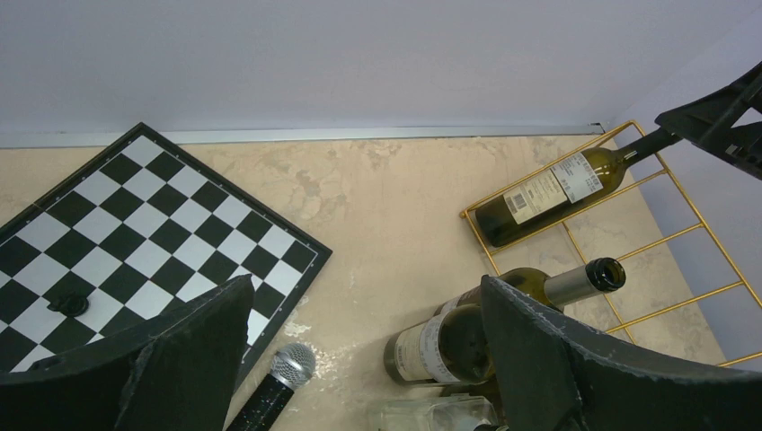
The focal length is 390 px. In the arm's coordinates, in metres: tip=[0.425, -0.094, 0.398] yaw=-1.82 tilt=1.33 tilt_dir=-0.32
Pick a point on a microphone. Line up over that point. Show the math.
Microphone: pixel (292, 368)
Spot straight below the gripper: (290, 370)
Error right in the picture ≈ 0.003 m
Error up in the picture ≈ 0.002 m
Picture right, in the arm's axes = (cos(yaw), sin(yaw)) = (cos(-1.82), sin(-1.82)) = (-0.247, -0.969)
Picture up, in the arm's axes = (-sin(yaw), cos(yaw)) = (0.969, -0.247)
Move = error right × picture right + error up × picture up = 0.003 × (-0.247, -0.969) + 0.002 × (0.969, -0.247) = (0.001, -0.003) m
Goal = tip + move = (0.425, -0.094) + (0.001, -0.003) = (0.426, -0.097) m
Length of the move = √(0.001² + (-0.003)²) = 0.003 m
Lined up to begin with (within 0.02 m)? 0.003 < 0.02, so yes
